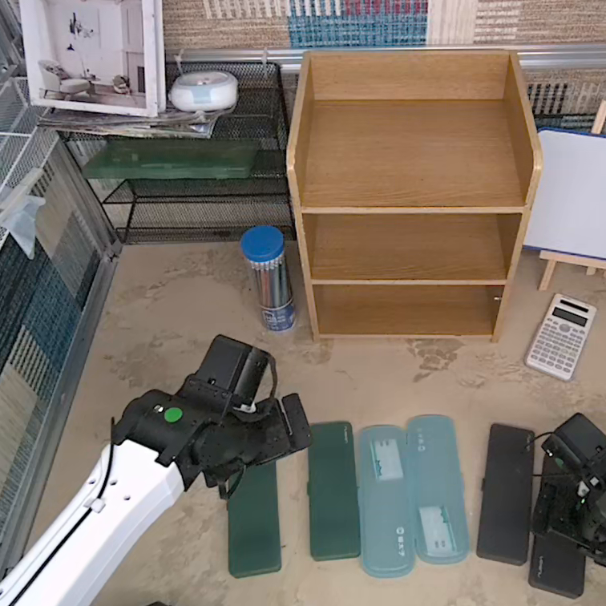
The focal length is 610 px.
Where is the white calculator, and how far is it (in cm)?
(559, 345), 104.2 cm
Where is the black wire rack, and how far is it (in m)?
(239, 179), 0.959 m
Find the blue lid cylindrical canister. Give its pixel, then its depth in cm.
(263, 247), 93.8 cm
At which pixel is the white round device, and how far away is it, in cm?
(195, 91), 87.5 cm
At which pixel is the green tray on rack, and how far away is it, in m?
(119, 159), 1.008 m
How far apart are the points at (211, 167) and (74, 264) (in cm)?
40.3
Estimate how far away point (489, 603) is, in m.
0.81
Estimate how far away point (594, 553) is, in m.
0.73
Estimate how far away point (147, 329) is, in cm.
109.7
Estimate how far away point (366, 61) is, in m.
0.93
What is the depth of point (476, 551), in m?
0.84
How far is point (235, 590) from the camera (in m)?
0.82
